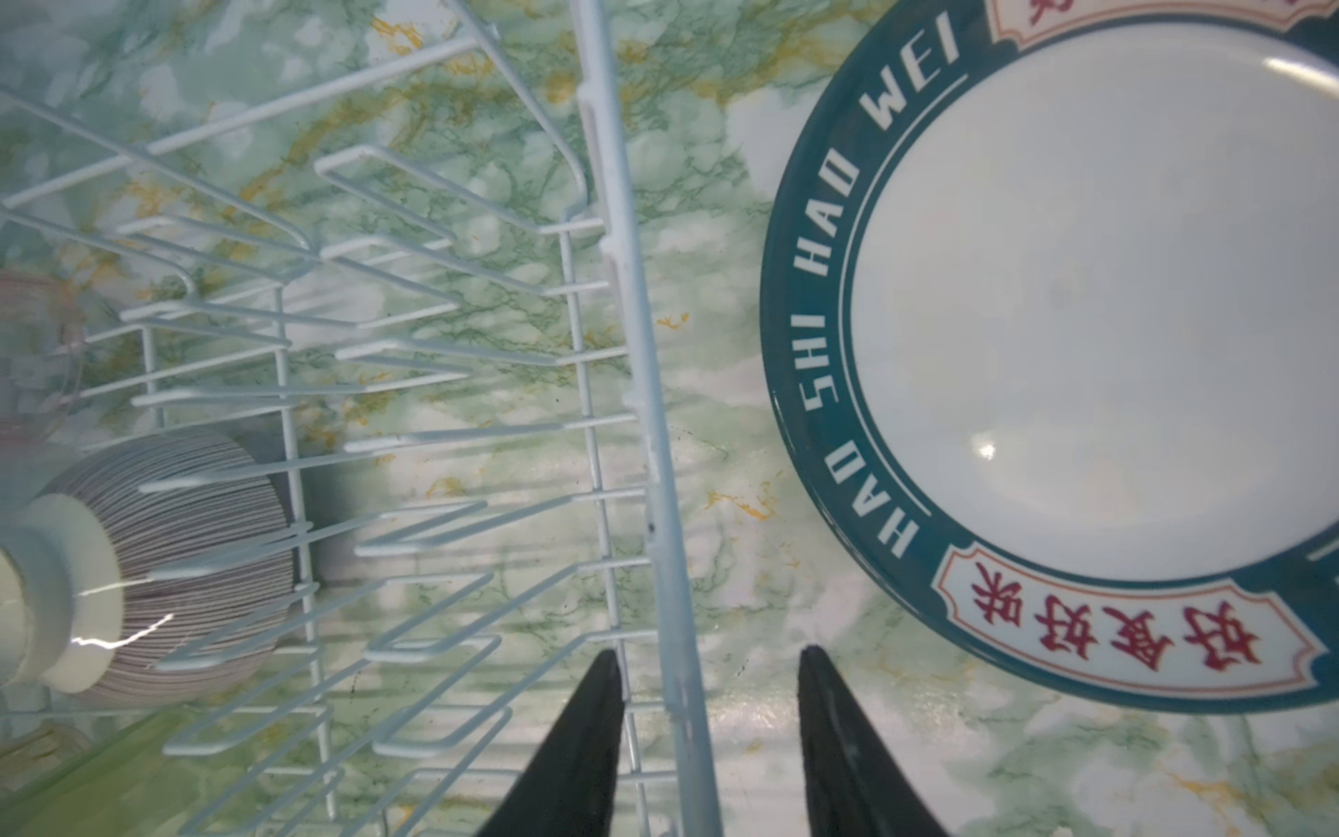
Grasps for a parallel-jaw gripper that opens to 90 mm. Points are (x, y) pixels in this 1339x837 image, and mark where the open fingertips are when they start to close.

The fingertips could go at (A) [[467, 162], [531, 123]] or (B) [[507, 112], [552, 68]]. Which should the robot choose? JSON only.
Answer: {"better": "B", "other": "finger_hits_object"}

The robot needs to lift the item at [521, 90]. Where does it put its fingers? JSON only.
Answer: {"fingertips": [[522, 144], [575, 102]]}

